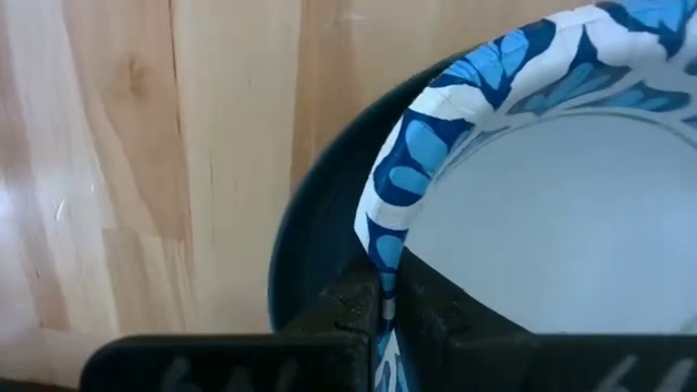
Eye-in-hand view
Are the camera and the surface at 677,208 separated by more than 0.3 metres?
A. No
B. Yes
A
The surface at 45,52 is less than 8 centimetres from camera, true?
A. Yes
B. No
B
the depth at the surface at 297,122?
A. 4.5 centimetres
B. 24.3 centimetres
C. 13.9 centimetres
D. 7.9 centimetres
C
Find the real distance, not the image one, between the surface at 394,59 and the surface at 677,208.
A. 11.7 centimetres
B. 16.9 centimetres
A
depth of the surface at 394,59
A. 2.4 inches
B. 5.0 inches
B
